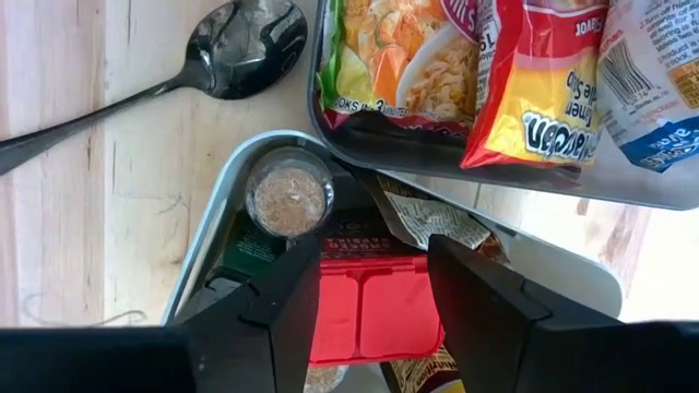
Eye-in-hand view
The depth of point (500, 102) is 0.127m.
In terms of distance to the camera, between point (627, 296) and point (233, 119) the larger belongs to point (627, 296).
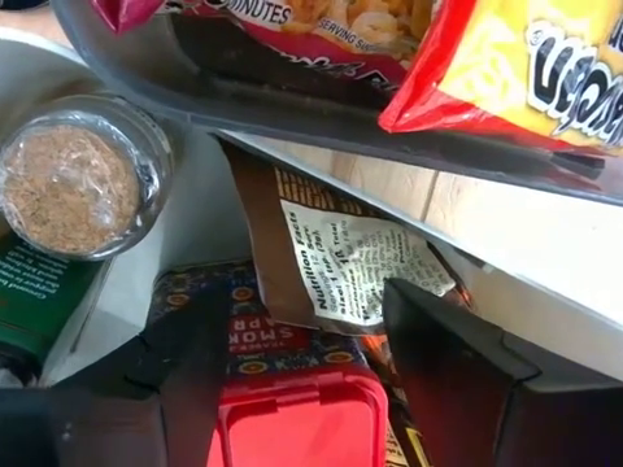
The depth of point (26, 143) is 0.085m.
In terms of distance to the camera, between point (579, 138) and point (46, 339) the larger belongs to point (579, 138).
